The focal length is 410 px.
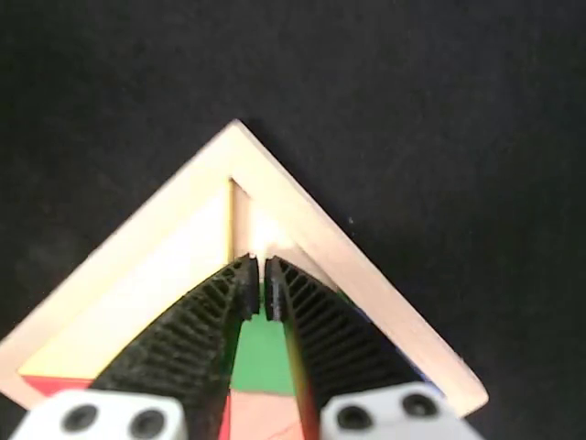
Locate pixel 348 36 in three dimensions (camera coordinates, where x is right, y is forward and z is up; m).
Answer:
(0.016, 0.110, 0.047)

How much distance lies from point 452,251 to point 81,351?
4.94 inches

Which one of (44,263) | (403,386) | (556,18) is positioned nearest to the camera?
(403,386)

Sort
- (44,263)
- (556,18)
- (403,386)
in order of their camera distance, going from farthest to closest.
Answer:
(44,263), (556,18), (403,386)

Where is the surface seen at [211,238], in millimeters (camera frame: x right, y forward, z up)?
(-23, 126, -8)

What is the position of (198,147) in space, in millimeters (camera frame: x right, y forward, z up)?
(-26, 120, 19)

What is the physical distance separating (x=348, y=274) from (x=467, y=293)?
0.132 feet

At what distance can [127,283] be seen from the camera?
5.16 inches

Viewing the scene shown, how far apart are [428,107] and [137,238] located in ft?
0.30

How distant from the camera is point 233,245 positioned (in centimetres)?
12.8

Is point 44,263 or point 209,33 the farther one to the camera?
point 44,263

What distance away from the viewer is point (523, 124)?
117 millimetres

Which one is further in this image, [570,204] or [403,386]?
[570,204]

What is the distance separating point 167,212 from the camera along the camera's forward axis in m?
0.12

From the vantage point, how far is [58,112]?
11.6 cm

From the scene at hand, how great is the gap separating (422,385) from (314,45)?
85mm

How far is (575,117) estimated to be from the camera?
116 millimetres

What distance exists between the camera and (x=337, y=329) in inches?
3.90

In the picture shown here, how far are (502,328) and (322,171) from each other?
8.1 cm

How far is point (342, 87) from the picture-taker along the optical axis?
0.11 meters

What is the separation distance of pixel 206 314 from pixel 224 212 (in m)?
0.03

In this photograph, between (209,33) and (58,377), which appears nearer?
(209,33)

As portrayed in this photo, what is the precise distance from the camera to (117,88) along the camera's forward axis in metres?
0.11
